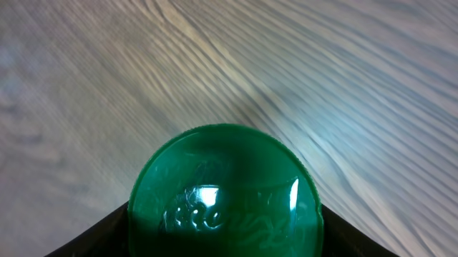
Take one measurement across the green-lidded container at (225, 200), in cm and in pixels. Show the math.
Physical size ~ 6.0 cm
Opposite edges: (132, 190), (315, 190)
Size in pixels = 315 - 132 = 183 px
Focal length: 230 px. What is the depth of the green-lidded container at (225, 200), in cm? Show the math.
Distance = focal length * physical size / size in pixels = 230 * 6.0 / 183 = 7.5 cm
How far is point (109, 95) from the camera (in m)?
0.195
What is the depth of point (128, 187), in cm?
19.0
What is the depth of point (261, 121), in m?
0.179
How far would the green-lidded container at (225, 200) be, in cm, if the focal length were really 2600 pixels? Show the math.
Distance = focal length * physical size / size in pixels = 2600 * 6.0 / 183 = 85.2 cm
